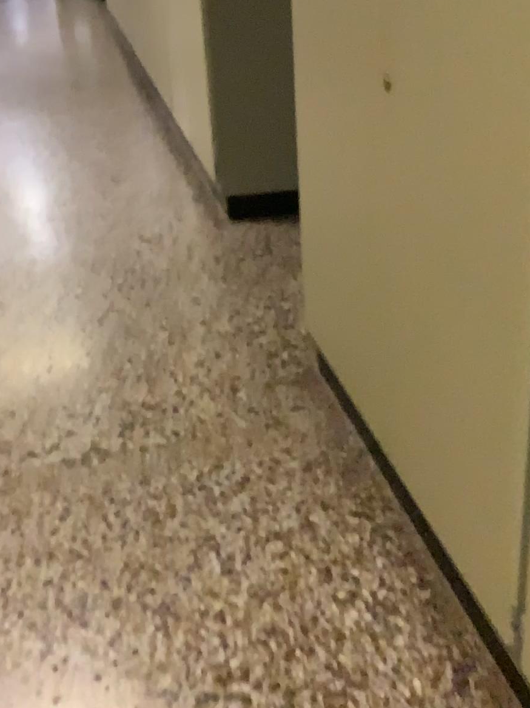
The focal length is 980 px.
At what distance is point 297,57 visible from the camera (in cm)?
209

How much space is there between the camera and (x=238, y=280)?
3416mm

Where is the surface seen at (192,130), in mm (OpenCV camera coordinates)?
(-309, -955, 4132)

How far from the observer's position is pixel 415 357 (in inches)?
74.0

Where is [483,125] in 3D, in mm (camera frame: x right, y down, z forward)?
(310, -324, 1402)

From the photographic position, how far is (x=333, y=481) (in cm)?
234

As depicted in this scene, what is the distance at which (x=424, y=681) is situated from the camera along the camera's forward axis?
1784 millimetres

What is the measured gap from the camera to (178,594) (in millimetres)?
2011

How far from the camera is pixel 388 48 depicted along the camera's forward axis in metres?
1.77

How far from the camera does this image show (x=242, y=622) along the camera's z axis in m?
1.93

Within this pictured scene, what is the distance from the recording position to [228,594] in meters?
2.00

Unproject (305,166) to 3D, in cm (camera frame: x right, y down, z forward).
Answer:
(9, -42, 220)

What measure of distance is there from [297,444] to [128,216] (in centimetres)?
189

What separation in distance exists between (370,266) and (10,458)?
1080 millimetres

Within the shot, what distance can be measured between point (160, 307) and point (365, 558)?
4.65ft

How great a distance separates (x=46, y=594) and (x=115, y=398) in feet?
2.64
